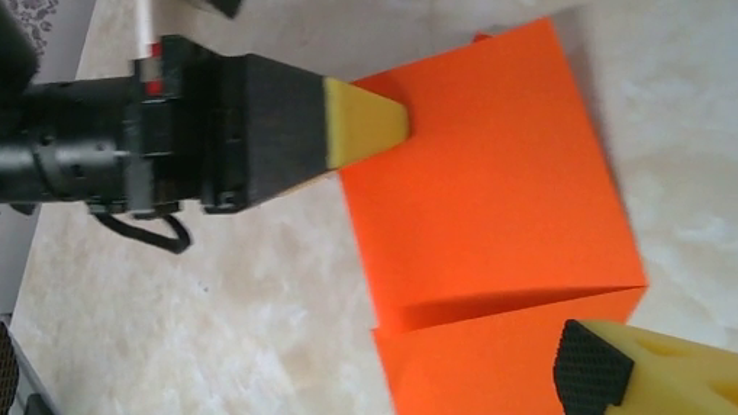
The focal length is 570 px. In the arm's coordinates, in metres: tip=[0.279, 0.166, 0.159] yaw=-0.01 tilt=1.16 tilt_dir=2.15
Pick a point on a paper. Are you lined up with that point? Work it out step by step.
Paper: pixel (487, 171)
Going straight down, the gripper lands at: (655, 364)
Error right in the picture ≈ -0.037 m
Error up in the picture ≈ 0.072 m
Picture right, in the arm's axes = (cos(yaw), sin(yaw)) = (cos(-0.01), sin(-0.01)) = (1.000, -0.010)
Picture up, in the arm's axes = (-sin(yaw), cos(yaw)) = (0.010, 1.000)
Move = error right × picture right + error up × picture up = -0.037 × (1.000, -0.010) + 0.072 × (0.010, 1.000) = (-0.036, 0.072) m
Target = tip + move = (0.279, 0.166) + (-0.036, 0.072) = (0.243, 0.238) m
Length of the move = √((-0.036)² + 0.072²) = 0.080 m
Lined up (within 0.02 m)? 0.080 ≥ 0.02, so no
